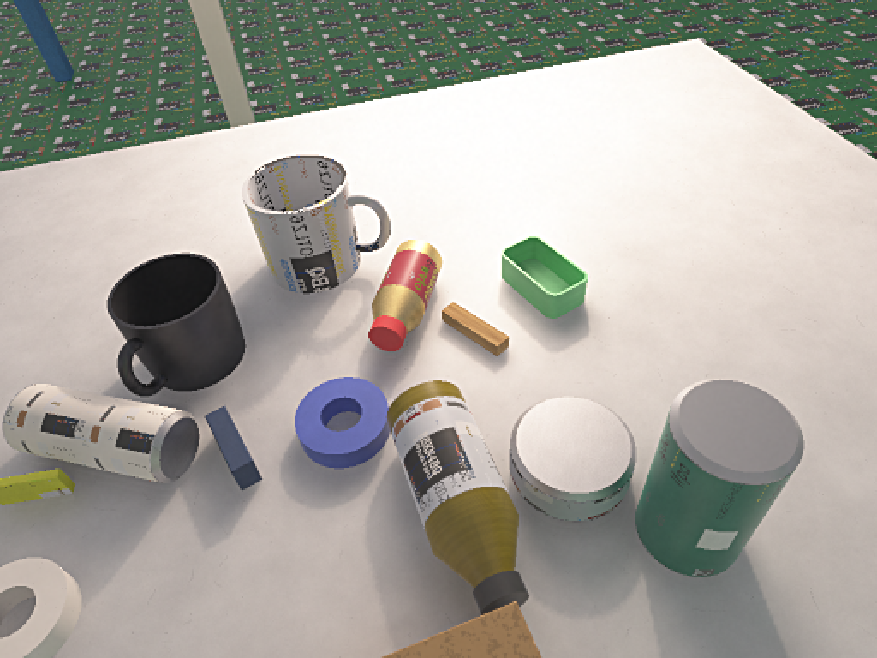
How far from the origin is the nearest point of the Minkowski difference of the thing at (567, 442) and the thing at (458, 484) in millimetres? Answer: 13
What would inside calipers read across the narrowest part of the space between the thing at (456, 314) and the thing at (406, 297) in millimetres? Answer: 13
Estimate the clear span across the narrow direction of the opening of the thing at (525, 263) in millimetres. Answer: 40
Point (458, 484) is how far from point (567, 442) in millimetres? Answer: 89
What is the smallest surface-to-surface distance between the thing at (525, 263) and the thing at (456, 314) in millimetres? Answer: 49
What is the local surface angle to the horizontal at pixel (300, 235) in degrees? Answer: 89
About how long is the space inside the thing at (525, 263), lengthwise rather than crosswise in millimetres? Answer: 75
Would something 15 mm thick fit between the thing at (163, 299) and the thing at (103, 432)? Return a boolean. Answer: false
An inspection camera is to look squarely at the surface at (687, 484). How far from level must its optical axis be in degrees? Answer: 0
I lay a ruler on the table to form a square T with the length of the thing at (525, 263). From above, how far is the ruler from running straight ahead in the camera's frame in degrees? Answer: 57
